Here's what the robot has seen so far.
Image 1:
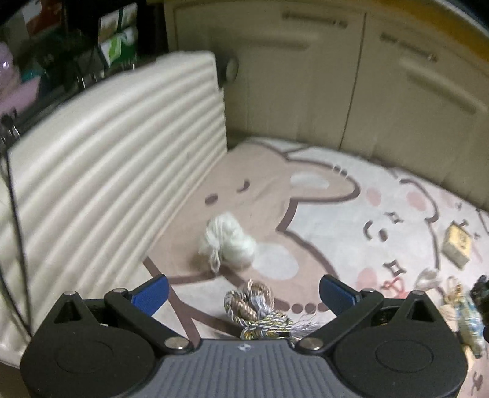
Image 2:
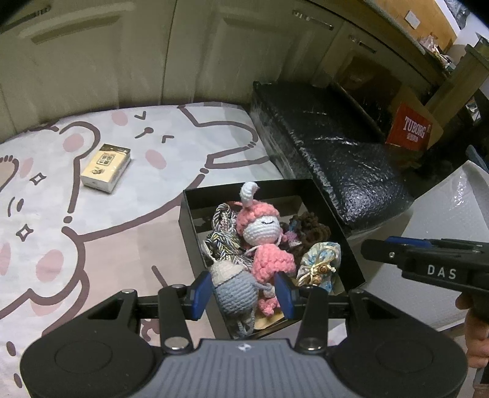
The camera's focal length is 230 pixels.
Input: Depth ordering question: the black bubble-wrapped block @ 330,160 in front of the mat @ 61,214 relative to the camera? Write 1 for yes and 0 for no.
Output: 0
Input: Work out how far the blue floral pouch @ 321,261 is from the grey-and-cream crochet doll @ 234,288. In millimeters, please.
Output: 108
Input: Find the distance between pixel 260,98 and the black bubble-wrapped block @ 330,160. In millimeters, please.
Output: 179
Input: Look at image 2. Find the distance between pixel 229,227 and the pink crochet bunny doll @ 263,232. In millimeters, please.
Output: 44
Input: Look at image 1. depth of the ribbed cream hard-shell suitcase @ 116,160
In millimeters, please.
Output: 216
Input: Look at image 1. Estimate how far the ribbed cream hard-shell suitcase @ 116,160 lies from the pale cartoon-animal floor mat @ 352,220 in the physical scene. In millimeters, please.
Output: 307
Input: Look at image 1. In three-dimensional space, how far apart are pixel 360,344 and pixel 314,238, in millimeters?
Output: 228
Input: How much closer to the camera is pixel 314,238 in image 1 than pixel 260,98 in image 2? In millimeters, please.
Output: 126
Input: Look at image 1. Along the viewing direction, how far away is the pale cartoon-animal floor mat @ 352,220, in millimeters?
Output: 293
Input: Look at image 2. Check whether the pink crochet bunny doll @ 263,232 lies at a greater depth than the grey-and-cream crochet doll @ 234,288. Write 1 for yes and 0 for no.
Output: 1
